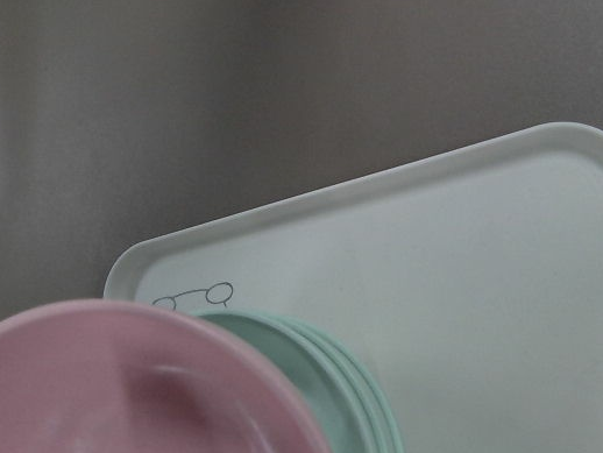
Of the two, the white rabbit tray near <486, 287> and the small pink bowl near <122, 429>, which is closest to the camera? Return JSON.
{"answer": "small pink bowl"}
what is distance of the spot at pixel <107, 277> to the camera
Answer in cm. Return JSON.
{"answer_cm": 36.5}
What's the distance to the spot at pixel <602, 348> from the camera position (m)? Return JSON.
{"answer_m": 0.240}
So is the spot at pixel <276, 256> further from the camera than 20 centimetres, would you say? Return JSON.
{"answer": true}
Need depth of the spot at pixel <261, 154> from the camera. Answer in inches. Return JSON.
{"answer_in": 13.3}
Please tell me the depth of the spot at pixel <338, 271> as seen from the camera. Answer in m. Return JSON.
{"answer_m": 0.298}
